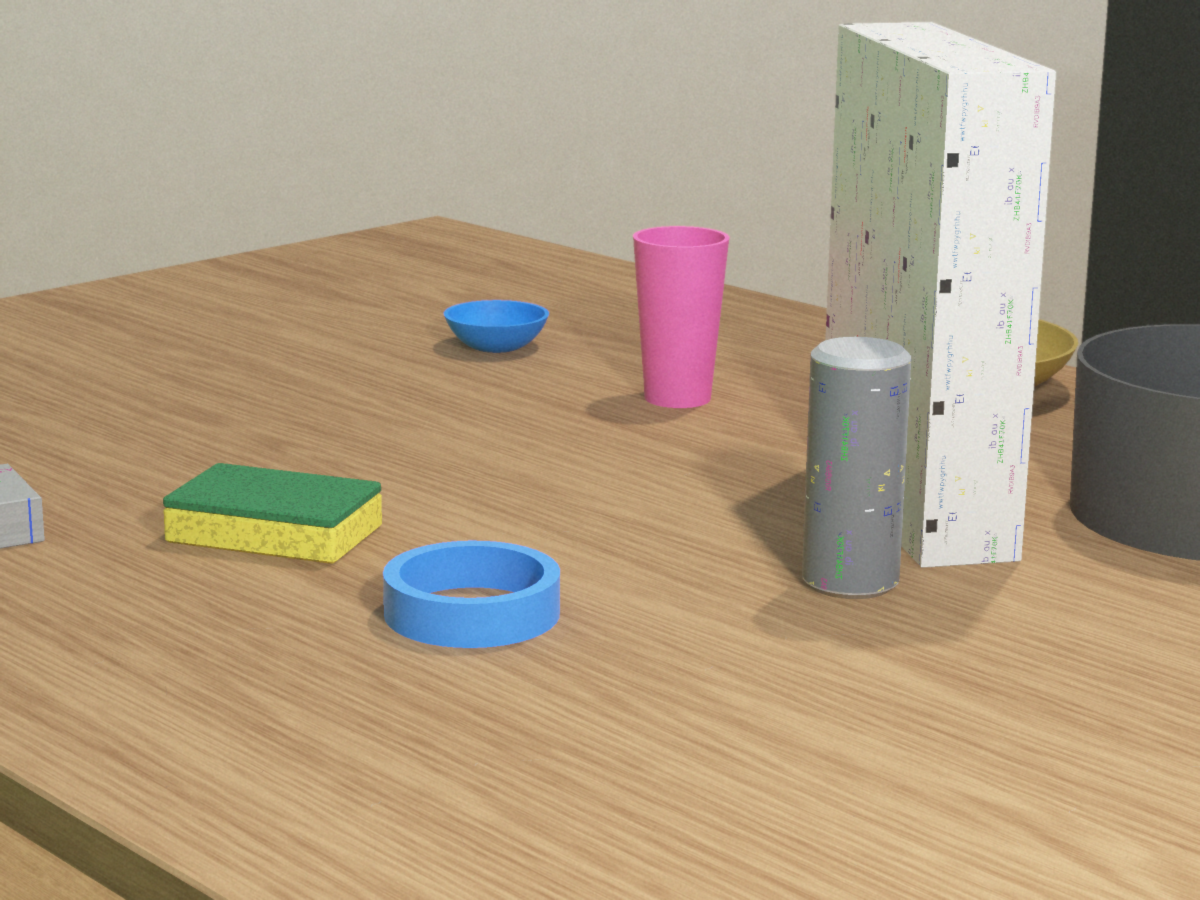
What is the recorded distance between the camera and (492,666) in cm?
115.5

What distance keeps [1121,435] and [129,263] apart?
3098 millimetres

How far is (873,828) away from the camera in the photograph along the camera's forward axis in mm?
993

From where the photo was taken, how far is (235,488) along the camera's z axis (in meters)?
1.33

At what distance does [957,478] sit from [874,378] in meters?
0.11

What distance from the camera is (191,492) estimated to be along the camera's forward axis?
1319mm

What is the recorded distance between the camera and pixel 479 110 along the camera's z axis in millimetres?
4244

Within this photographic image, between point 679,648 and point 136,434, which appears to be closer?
point 679,648

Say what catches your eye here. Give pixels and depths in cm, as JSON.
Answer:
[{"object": "can", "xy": [855, 466], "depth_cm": 122.0}]

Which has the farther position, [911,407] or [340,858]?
[911,407]

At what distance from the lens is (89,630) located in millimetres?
1194

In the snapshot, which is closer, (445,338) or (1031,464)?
(1031,464)

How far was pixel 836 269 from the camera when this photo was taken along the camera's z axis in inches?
55.80

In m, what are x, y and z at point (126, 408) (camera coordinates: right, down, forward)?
(-0.320, -0.028, 1.566)

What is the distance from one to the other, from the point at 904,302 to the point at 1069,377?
404 millimetres

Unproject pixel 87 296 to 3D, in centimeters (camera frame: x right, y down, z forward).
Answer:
(-41.1, -12.3, 185.6)

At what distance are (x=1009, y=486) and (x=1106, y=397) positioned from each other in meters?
0.09

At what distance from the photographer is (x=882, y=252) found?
4.361ft
